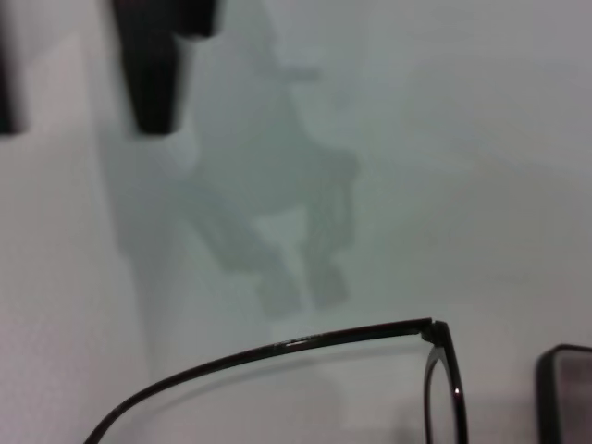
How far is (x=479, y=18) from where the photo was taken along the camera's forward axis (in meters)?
0.35

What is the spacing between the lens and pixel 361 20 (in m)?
0.33

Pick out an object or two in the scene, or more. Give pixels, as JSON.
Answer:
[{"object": "case", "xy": [564, 399]}]

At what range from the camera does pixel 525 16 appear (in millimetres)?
355
